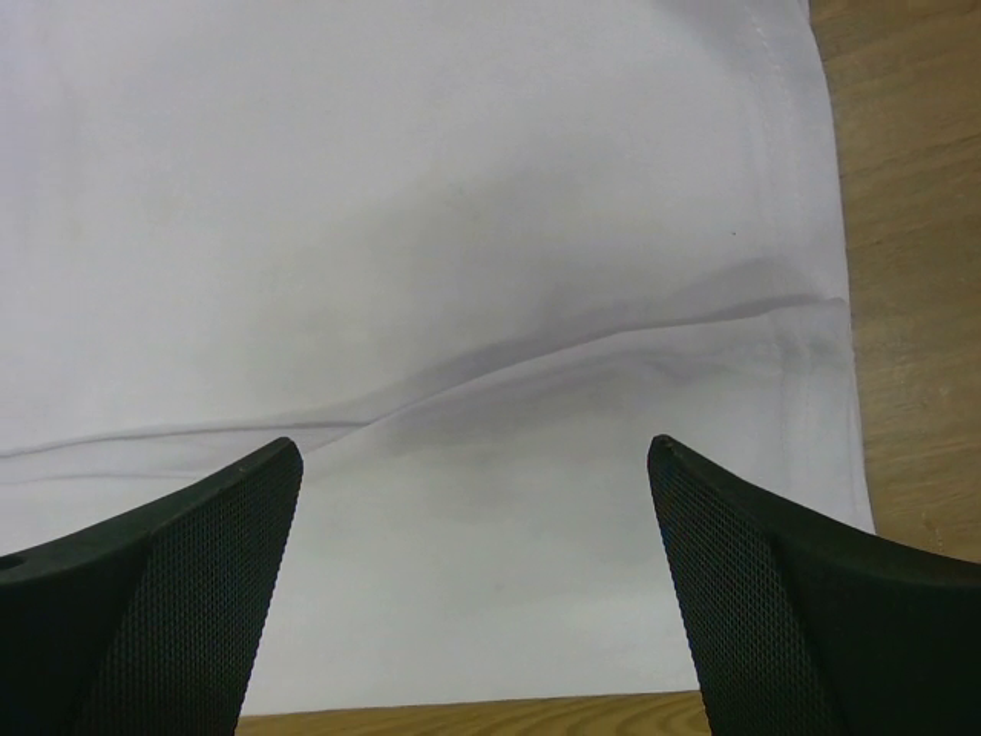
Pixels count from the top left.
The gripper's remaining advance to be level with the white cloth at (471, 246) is 6.7cm.
